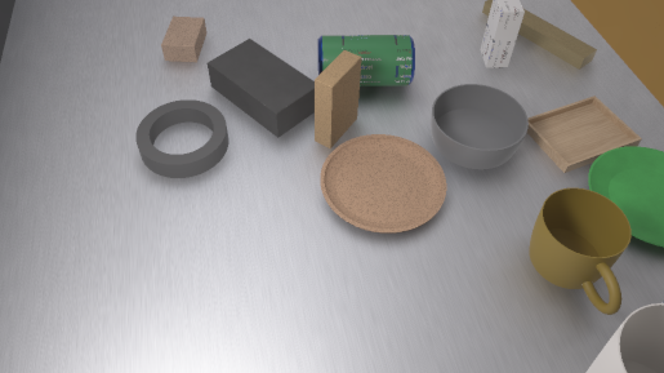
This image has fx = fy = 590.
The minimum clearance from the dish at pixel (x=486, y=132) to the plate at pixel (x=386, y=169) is 15 millimetres.
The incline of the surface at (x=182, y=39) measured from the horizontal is 2 degrees.
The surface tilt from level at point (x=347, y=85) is 90 degrees.
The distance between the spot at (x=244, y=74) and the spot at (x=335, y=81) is 150 millimetres.
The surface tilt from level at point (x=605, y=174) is 23 degrees.
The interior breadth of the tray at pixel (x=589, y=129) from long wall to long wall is 76 millimetres.
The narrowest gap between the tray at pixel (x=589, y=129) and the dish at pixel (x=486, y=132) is 13 millimetres.
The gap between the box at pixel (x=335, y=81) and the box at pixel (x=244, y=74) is 26 millimetres.
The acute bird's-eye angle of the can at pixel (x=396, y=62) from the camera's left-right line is 2 degrees.
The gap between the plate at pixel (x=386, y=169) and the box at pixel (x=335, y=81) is 10 millimetres.
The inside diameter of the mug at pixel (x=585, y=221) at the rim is 79 millimetres.
